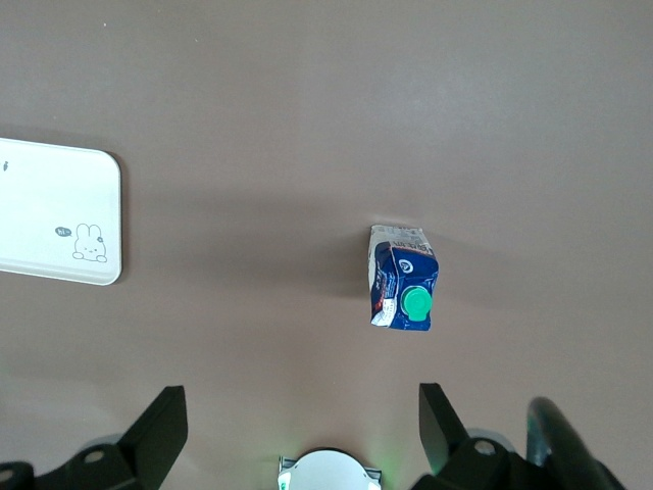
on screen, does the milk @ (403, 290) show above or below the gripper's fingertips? The milk @ (403, 290) appears above the gripper's fingertips in the photo.
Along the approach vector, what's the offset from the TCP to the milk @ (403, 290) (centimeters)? 25.0 cm along the approach axis.
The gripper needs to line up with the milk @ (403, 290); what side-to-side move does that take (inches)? Probably 3.6 in to the right.
